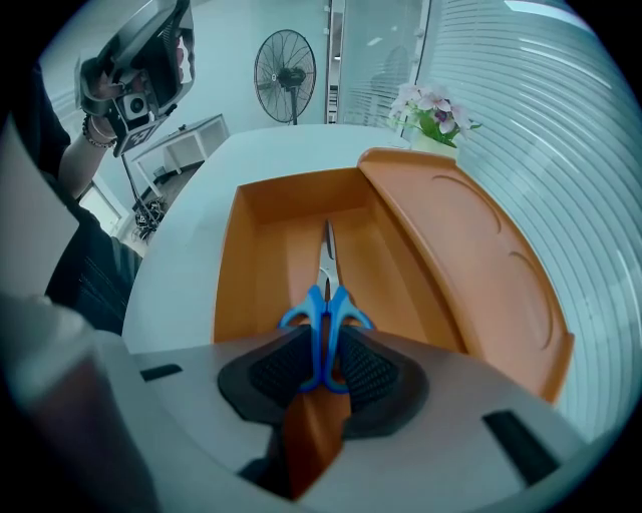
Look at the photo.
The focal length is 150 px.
Question: Looking at this photo, what's the depth of the orange container at (233, 268)?
Answer: 0.103 m

Question: What is the distance between the camera and the spot at (349, 235)?
Answer: 0.160 m

Question: How far off is the spot at (447, 160) from whoever took this picture?
Answer: 0.146 m

Question: Tell me the distance from the viewpoint to the scissors at (325, 301).
Answer: 0.118 m

Question: The spot at (438, 151) or the spot at (460, 233), which one's closer?
Answer: the spot at (460, 233)

